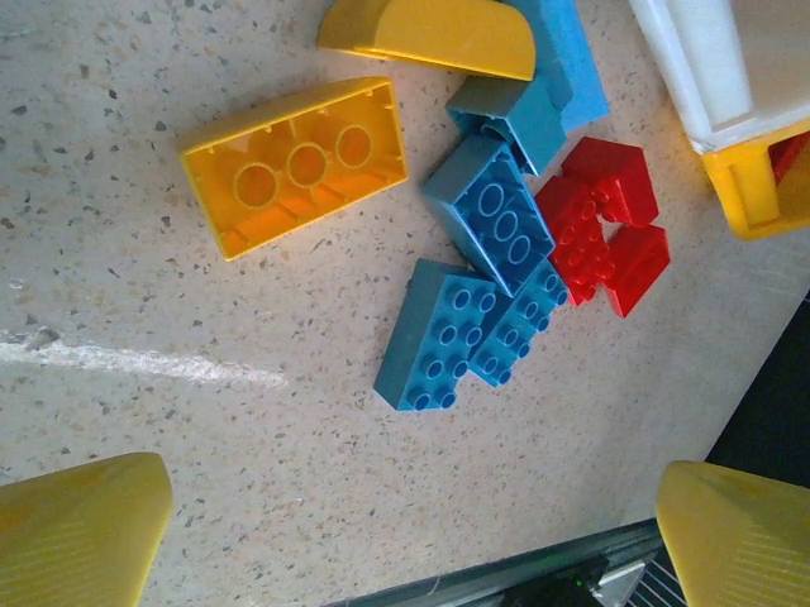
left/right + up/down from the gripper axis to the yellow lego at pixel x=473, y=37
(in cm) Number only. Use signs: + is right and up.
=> (1.7, 7.7)
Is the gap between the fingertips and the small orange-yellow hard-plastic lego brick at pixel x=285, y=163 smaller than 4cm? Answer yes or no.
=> No
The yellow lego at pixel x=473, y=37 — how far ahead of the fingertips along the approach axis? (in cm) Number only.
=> 9.3
